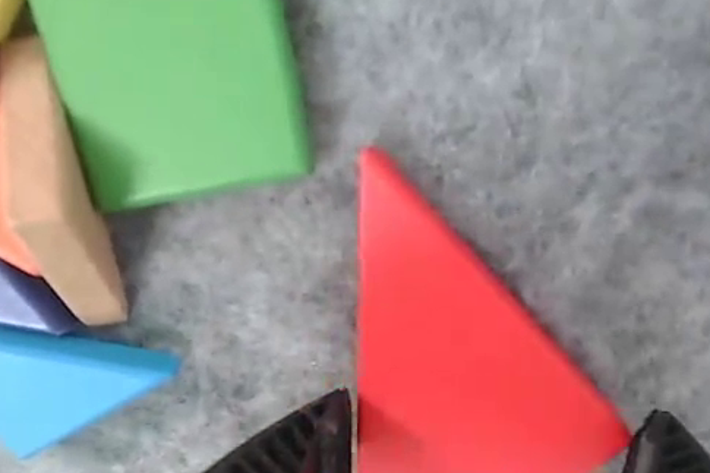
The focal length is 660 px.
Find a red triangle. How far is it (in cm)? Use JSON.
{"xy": [483, 423], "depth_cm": 11.8}
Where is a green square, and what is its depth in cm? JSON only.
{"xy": [170, 50], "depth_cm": 9.9}
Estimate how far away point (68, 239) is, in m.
0.098
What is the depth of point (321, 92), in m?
0.108
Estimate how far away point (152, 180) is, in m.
0.106
